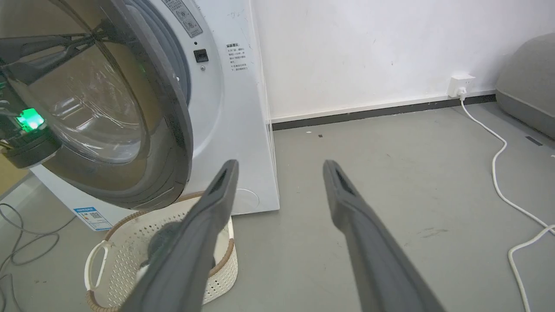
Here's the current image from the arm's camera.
estimated depth of the basket at <117, 256> (mm): 494
farther-by the wall socket at <461, 82> vs the point at <277, 222> (mm): 294
farther one between the point at <296, 206> and the point at <455, 127>: point at <455, 127>
depth to the point at <252, 103> (mm): 437
the point at <344, 274> depth (from camera) (mm): 510
nearest to cam (the point at <487, 113>|the point at <288, 285>): point at <288, 285>
